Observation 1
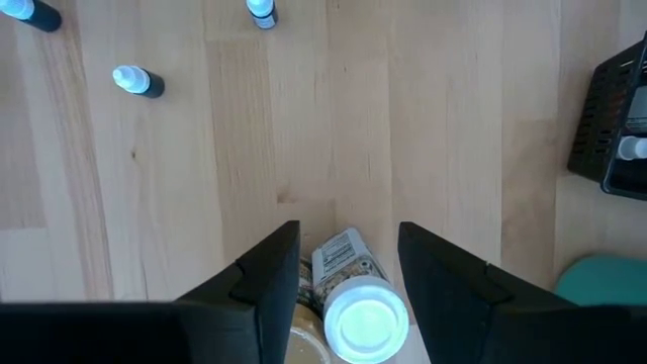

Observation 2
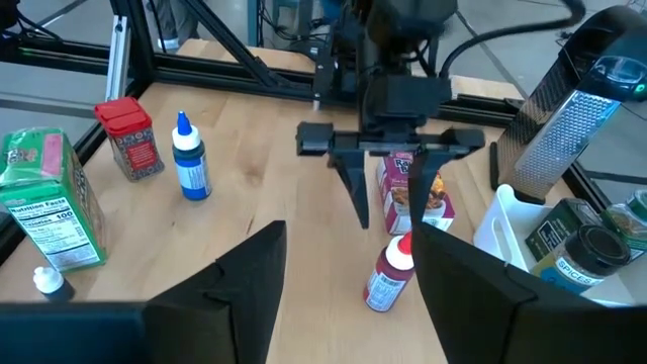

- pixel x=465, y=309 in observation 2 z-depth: 75 millimeters.
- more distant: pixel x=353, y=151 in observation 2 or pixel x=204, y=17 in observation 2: Pixel x=204, y=17 in observation 2.
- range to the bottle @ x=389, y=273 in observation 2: 291 millimeters.
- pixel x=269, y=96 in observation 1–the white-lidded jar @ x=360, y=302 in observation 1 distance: 169 millimeters.
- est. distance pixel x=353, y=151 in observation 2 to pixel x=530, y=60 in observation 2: 3599 millimeters.
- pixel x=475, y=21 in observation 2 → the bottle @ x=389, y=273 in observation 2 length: 4033 millimeters.
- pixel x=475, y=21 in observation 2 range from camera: 3527 millimeters.
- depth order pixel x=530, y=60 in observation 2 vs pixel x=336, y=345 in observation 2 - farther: Pixel x=530, y=60 in observation 2.
